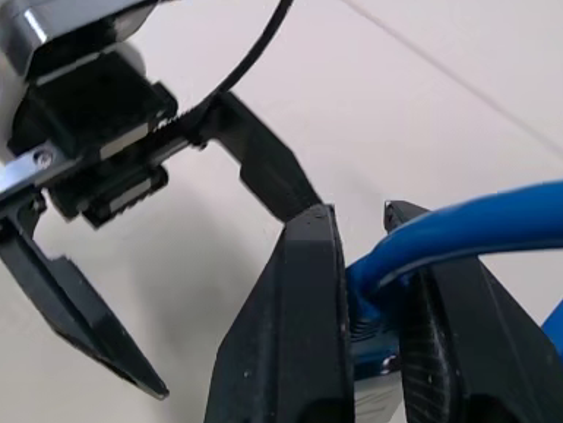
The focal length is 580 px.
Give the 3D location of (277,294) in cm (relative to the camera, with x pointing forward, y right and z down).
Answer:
(7.0, 0.0, 1.0)

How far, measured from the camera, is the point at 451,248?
2.36 inches

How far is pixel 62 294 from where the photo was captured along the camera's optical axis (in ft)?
0.599

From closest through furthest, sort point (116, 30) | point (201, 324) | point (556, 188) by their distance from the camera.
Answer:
point (556, 188) < point (116, 30) < point (201, 324)

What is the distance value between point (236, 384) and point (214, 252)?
271 mm

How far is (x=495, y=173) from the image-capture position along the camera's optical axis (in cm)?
35.9

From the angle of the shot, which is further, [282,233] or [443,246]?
[282,233]

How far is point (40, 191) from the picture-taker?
18.7 cm

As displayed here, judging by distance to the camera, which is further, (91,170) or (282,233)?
(91,170)

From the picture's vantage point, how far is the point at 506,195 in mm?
55

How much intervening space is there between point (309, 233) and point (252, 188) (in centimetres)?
14.4

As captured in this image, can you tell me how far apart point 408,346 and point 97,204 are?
0.148 m

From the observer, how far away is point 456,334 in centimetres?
6.4

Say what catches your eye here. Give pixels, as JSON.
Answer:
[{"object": "white coupler", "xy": [376, 381]}]

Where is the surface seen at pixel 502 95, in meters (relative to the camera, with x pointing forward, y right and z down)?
(0.427, 0.169, -0.088)

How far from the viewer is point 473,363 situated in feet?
0.202

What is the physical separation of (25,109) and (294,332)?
6.13 inches

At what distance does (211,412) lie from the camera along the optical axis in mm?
64
